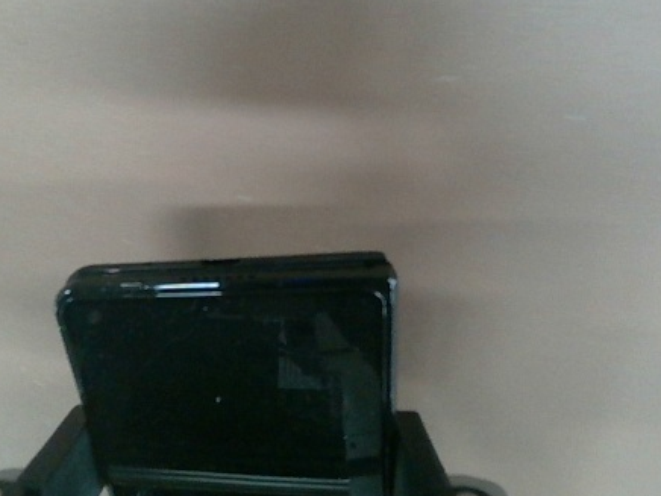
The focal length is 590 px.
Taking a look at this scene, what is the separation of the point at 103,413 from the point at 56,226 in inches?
2.98

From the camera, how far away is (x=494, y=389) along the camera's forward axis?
201mm

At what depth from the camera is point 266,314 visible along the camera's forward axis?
12.2 cm

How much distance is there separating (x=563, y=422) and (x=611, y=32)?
0.413ft

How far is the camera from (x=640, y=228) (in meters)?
0.174

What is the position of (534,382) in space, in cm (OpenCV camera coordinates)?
(6.6, 4.4, 19.9)

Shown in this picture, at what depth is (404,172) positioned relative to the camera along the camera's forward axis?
0.170 meters

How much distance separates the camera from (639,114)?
0.526ft

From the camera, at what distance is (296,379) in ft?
0.425

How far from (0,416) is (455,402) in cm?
16.9

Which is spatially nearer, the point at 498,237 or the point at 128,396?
the point at 128,396

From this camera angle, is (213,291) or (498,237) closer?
(213,291)

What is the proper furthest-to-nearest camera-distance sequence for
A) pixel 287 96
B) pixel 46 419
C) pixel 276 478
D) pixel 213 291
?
pixel 46 419 → pixel 287 96 → pixel 276 478 → pixel 213 291

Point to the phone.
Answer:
(232, 361)

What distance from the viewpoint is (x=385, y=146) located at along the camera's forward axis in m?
0.167

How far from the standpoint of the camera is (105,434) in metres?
0.136

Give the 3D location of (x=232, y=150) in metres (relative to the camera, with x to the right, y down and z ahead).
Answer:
(-0.029, -0.029, 0.170)

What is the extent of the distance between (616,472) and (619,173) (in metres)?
0.110
